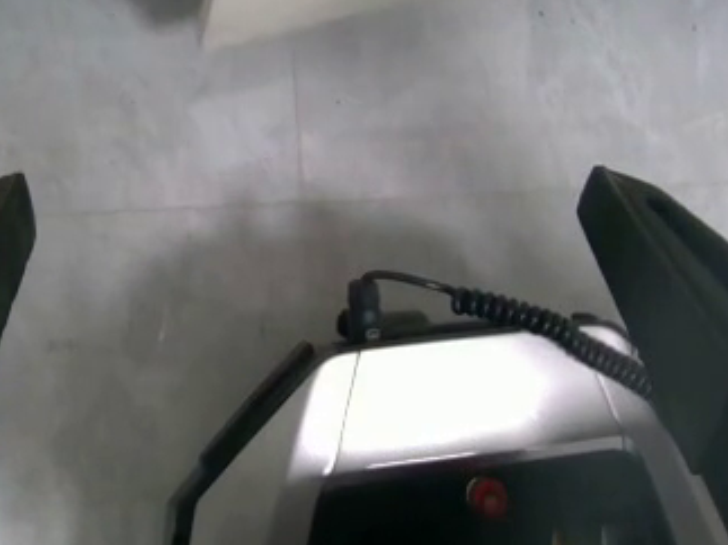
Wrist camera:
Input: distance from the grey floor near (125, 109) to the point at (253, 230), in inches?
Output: 7.2 in.
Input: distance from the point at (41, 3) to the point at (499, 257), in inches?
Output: 22.1 in.
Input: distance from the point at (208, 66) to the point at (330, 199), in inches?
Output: 7.5 in.
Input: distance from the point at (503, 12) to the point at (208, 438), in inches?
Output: 22.3 in.
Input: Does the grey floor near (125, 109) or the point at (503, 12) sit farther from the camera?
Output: The point at (503, 12).
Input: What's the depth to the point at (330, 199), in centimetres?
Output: 78.9 cm.
